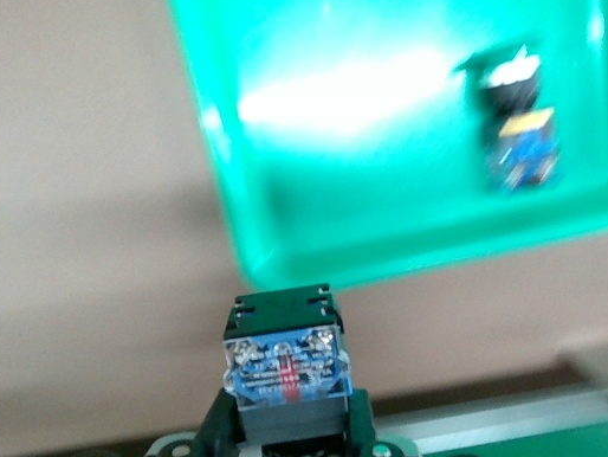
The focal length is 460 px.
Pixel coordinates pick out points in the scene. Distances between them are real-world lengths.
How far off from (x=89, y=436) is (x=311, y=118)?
259mm

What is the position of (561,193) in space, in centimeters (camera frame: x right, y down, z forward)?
(15.8, -2.2, 27.4)

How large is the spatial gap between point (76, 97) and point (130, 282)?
0.113 metres

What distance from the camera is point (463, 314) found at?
0.291 metres

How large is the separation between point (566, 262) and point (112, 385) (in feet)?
1.007

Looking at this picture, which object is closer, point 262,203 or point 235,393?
point 235,393

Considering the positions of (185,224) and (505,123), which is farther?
(185,224)

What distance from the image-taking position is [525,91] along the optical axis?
9.45 inches

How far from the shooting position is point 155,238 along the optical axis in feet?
0.936

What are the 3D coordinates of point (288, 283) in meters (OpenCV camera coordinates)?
(-0.009, 0.032, 0.266)

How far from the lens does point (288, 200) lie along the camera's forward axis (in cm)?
27.8

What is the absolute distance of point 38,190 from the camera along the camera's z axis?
281 millimetres

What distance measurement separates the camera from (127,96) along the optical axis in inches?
10.64

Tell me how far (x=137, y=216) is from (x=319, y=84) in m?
0.134

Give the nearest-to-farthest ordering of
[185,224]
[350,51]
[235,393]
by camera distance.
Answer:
[235,393]
[350,51]
[185,224]

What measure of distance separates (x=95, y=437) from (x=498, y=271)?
292 mm

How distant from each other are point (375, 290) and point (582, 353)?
0.145 metres

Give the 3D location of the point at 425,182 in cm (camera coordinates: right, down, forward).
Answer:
(7.3, -2.7, 27.5)

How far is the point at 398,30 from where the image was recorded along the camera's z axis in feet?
0.856

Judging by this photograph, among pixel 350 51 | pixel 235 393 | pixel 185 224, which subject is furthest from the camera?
pixel 185 224

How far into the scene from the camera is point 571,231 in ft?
0.840

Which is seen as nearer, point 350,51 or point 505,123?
point 505,123

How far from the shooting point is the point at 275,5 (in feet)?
0.852
